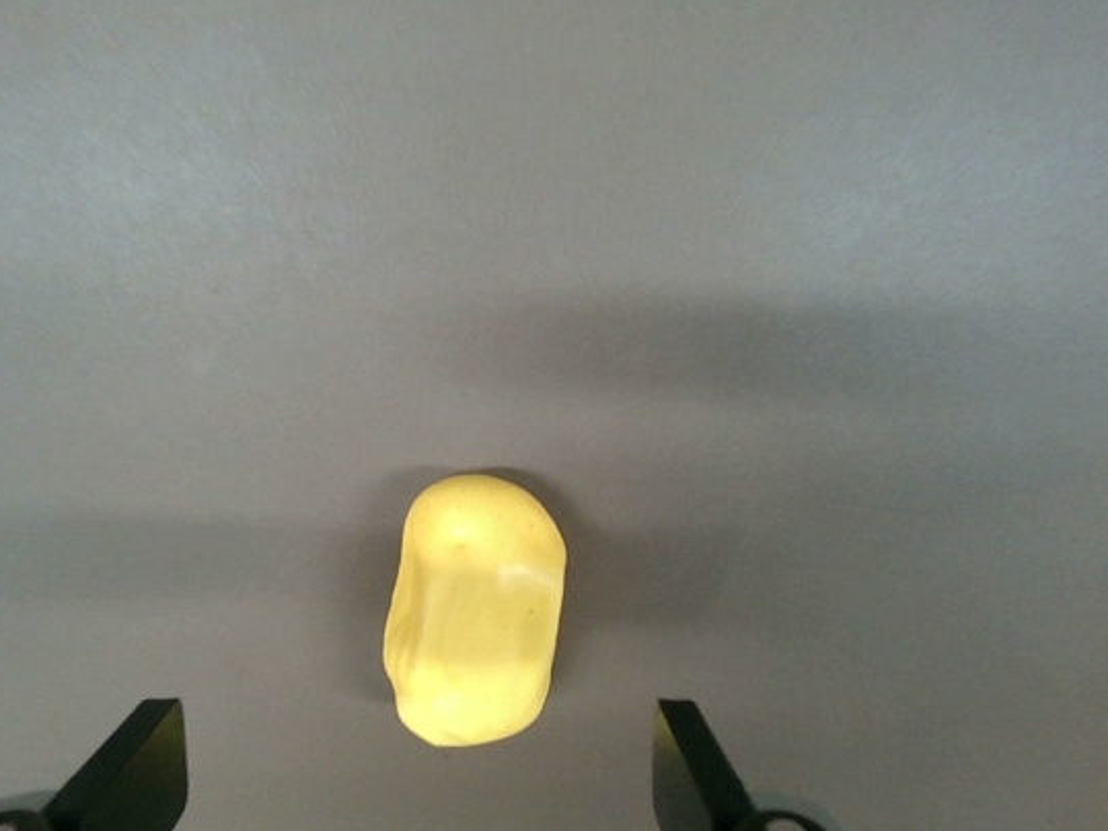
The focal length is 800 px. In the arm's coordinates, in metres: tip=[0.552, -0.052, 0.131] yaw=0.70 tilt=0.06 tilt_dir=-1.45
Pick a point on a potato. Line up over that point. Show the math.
Potato: at (475, 609)
Spot straight below the gripper: (442, 636)
Error right in the picture ≈ 0.010 m
Error up in the picture ≈ 0.009 m
Picture right, in the arm's axes = (cos(yaw), sin(yaw)) = (cos(0.70), sin(0.70)) = (0.765, 0.644)
Picture up, in the arm's axes = (-sin(yaw), cos(yaw)) = (-0.644, 0.765)
Move = error right · picture right + error up · picture up = 0.010 · (0.765, 0.644) + 0.009 · (-0.644, 0.765) = (0.002, 0.013) m
Goal = tip + move = (0.552, -0.052) + (0.002, 0.013) = (0.554, -0.039) m
Length of the move = √(0.002² + 0.013²) = 0.013 m
Lined up before moving (within 0.02 m)? 0.013 < 0.02, so yes
